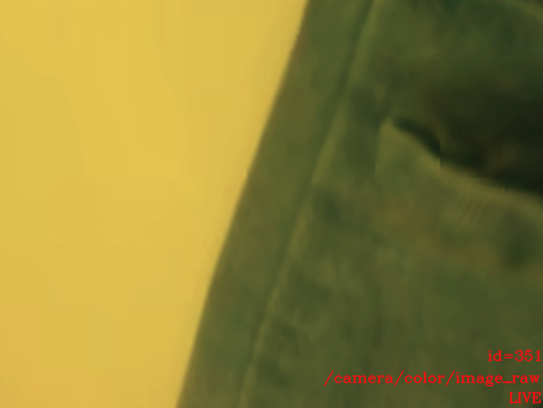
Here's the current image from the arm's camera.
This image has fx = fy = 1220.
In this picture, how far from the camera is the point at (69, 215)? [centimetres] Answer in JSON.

{"result_cm": 35.5}

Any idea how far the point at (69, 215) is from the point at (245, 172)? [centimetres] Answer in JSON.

{"result_cm": 9.1}

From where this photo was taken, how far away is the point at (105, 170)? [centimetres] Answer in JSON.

{"result_cm": 32.4}

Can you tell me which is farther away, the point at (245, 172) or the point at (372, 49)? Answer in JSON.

{"result": "point at (245, 172)"}

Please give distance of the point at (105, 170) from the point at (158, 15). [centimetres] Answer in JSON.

{"result_cm": 6.6}

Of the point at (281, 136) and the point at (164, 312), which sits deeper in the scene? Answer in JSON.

{"result": "point at (164, 312)"}

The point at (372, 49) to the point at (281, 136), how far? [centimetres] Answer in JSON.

{"result_cm": 4.3}

